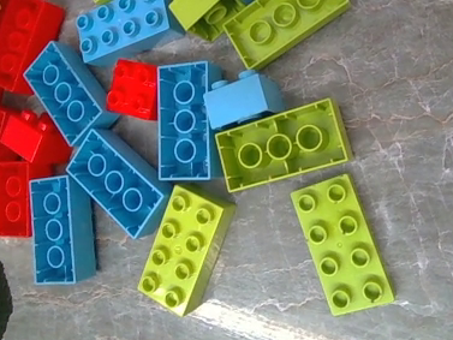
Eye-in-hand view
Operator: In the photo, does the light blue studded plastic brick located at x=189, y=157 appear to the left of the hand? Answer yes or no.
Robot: yes
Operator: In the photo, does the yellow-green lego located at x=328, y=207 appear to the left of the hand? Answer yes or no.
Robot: no
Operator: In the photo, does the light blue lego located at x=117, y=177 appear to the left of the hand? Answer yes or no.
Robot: yes
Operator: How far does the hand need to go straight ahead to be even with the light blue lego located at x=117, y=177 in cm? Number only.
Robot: 16.2
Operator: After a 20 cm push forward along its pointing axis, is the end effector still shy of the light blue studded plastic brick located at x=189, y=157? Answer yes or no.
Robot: no
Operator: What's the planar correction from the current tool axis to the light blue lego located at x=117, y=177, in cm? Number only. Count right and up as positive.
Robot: -7.0, -8.6
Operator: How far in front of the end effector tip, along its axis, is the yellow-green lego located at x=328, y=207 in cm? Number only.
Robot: 12.1
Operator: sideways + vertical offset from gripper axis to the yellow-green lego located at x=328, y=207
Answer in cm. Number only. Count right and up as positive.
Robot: 4.6, -7.6
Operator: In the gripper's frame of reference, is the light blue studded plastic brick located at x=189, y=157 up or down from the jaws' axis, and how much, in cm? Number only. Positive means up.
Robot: -6.8
